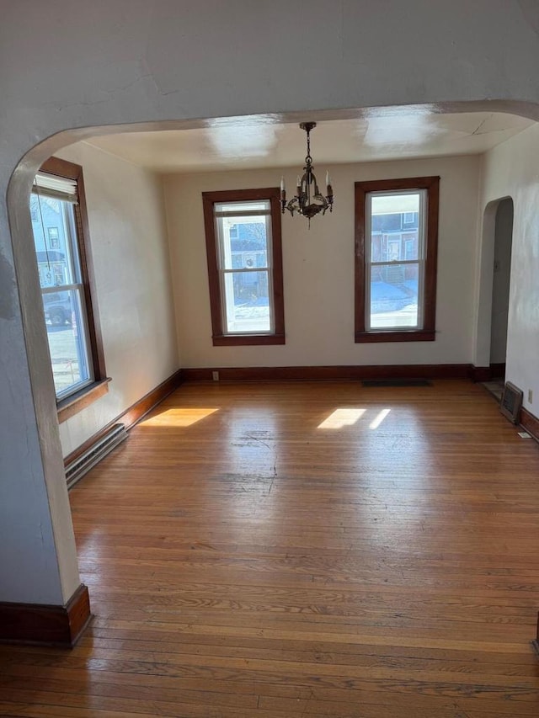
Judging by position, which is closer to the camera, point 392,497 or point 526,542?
point 526,542

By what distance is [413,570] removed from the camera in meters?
2.47

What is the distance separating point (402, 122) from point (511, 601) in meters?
3.39

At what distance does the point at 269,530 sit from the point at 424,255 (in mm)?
4230

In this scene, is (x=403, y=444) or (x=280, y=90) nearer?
(x=280, y=90)

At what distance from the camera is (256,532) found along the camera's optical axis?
288 cm

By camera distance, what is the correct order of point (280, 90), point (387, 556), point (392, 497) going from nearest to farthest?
point (280, 90) < point (387, 556) < point (392, 497)

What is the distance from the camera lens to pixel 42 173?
340cm

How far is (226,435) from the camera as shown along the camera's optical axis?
14.8 ft

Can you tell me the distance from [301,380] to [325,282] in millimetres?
1341

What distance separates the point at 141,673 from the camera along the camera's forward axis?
1.94 meters

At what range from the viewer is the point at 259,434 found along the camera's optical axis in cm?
448

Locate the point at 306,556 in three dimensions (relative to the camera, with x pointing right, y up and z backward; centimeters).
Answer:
(21, -111, -262)

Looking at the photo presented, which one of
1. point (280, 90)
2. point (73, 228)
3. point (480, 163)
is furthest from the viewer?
point (480, 163)

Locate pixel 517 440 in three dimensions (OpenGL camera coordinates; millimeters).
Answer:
(2167, -714, -4074)

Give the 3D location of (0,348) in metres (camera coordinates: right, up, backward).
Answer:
(-1.07, 0.04, -1.86)

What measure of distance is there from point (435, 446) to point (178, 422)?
2551 mm

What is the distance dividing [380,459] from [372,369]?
2.46 m

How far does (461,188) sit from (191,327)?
3795 mm

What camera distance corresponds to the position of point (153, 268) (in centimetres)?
554

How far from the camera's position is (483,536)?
2.73 meters

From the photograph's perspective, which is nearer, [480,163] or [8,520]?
[8,520]

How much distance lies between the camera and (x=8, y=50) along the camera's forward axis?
167 cm
